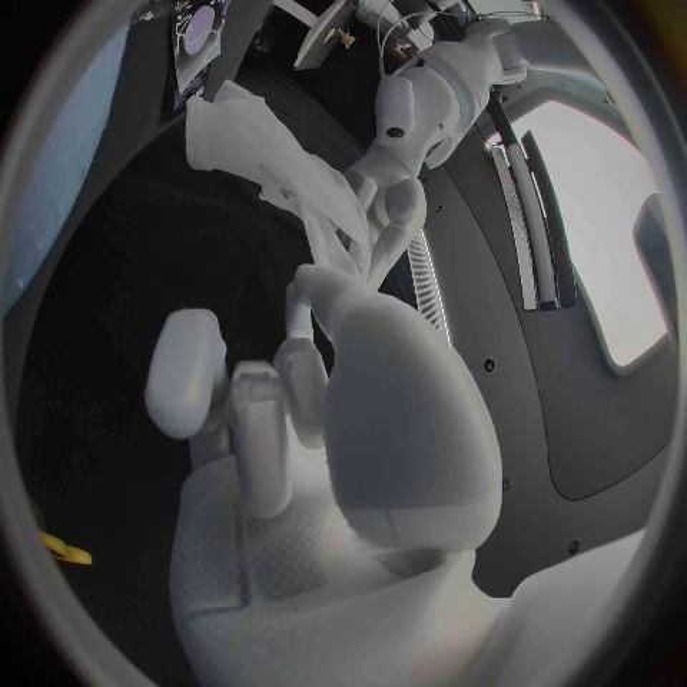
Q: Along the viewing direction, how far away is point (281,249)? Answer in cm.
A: It's about 74.3 centimeters away.
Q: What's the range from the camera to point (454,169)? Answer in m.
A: Estimated at 1.632 meters.
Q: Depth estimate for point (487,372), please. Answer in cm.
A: That's 108.8 centimeters.
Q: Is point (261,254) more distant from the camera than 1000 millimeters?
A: no
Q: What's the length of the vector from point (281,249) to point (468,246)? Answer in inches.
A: Straight line: 61.0 inches.
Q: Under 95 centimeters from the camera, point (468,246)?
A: no
